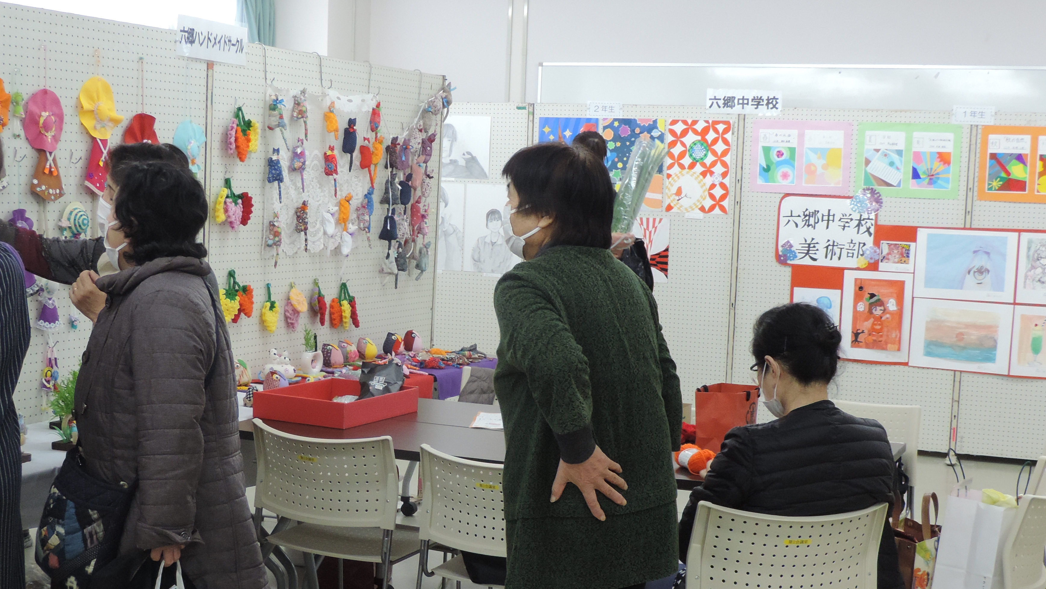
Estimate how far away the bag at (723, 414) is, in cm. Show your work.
Edges: (717, 383), (717, 453)
Physical size ≈ 19.1 cm
Size in pixels = 453 - 383 = 70 px
Focal length ≈ 1690 px
Distance = focal length × physical size / size in pixels = 1690 × 19.1 / 70 = 461.1 cm
